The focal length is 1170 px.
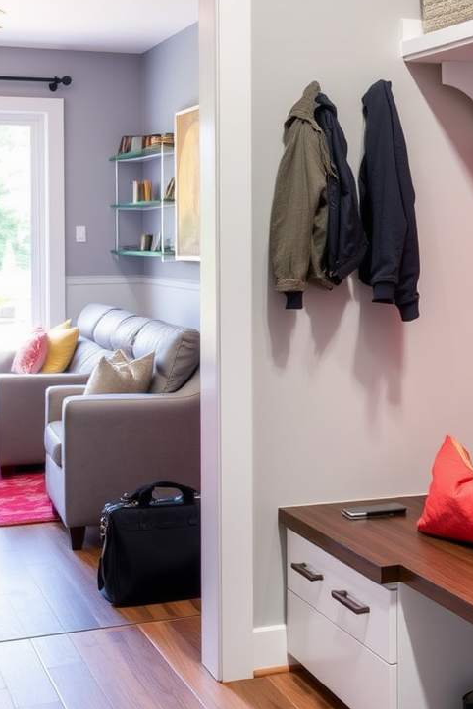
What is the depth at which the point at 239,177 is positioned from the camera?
3.15 meters

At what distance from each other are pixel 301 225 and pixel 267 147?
26 centimetres

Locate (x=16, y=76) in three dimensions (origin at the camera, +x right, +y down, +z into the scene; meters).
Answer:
(-1.48, -1.87, 7.91)

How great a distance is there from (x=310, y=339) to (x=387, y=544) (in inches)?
25.8

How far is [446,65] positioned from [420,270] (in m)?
0.57

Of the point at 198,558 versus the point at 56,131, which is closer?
the point at 198,558

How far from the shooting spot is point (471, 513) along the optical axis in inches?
108

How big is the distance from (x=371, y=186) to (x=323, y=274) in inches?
10.8

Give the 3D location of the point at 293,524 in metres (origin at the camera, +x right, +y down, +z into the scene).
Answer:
(0.16, 0.45, 3.19)

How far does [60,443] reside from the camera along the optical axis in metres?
5.19

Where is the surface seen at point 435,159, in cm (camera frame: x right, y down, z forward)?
(57, -56, 329)

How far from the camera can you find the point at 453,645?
2.75 metres

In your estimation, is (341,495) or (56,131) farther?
(56,131)

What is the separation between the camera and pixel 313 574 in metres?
3.09

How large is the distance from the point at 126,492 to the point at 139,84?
13.4 ft

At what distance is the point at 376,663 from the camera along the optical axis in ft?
9.09

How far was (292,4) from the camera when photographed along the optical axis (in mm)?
3167

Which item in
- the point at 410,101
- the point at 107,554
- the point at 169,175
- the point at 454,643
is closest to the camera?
the point at 454,643

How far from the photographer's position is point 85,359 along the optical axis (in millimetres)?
6900

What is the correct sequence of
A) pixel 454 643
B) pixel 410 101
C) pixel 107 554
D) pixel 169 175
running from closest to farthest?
pixel 454 643 < pixel 410 101 < pixel 107 554 < pixel 169 175

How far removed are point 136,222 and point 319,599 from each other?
5469 mm

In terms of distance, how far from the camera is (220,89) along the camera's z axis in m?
3.11
